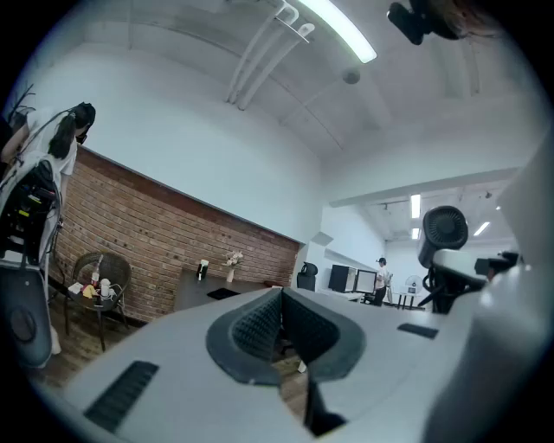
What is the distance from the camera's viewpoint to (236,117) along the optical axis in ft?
4.50

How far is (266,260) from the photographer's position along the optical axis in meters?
1.65

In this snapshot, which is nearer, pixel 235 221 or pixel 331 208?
pixel 235 221

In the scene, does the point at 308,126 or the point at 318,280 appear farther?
the point at 318,280

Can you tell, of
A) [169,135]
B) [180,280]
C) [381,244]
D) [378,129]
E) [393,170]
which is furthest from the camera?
[381,244]

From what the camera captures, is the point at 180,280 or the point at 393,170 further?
the point at 393,170

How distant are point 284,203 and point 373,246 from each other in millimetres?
4116

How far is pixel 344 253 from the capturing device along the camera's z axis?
8.527 feet

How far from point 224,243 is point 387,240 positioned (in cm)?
643.8

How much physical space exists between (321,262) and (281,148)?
74.70 inches

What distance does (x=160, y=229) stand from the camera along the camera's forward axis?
0.98m

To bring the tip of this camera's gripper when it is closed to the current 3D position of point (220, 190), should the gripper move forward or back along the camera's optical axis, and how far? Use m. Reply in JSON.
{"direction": "forward", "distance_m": 1.124}

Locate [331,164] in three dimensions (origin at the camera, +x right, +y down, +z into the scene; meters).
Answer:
(0.975, -1.068, 2.219)

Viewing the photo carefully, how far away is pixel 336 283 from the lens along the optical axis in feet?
7.18

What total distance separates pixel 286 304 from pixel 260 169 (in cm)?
162.7

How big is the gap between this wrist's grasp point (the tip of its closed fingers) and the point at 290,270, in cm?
190.0

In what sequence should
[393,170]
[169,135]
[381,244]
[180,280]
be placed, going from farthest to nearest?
[381,244] → [393,170] → [169,135] → [180,280]

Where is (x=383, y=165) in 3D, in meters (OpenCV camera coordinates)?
(1.422, -0.764, 1.401)

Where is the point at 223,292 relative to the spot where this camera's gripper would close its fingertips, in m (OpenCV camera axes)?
(-0.425, 0.480, 0.768)

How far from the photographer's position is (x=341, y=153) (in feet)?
6.84

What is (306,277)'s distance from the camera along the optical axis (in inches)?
63.37

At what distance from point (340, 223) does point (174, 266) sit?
109.99 inches

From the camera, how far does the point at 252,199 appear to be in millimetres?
1448

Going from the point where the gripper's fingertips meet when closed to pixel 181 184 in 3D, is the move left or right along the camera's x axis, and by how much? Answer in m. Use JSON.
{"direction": "left", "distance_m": 0.901}

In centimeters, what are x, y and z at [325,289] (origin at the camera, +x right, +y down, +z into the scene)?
(86.2, 126.1, 219.8)

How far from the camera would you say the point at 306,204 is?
1997 mm

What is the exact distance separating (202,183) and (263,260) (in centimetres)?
113.2
